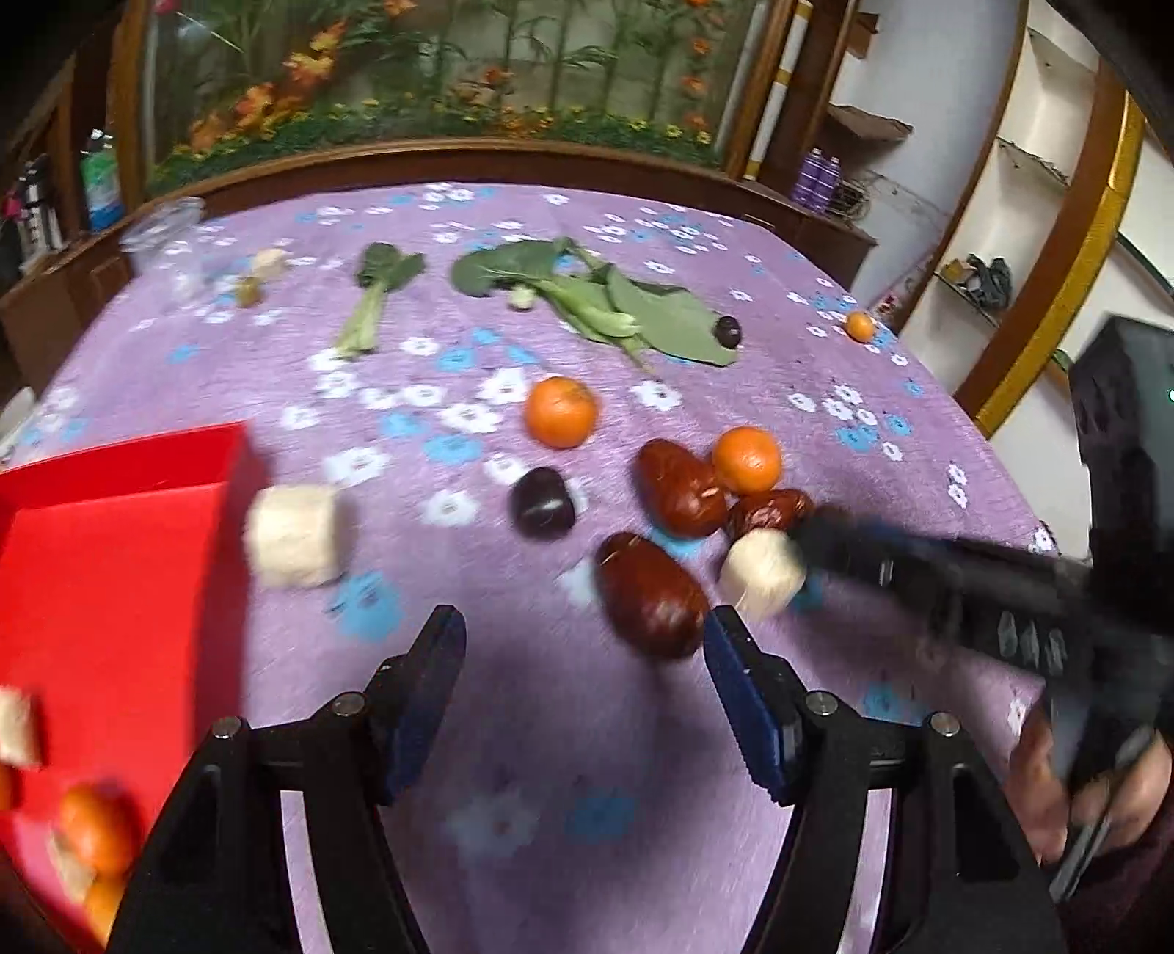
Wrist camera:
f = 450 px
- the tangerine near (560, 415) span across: 3.2 cm
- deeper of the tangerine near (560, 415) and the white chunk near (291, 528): the tangerine
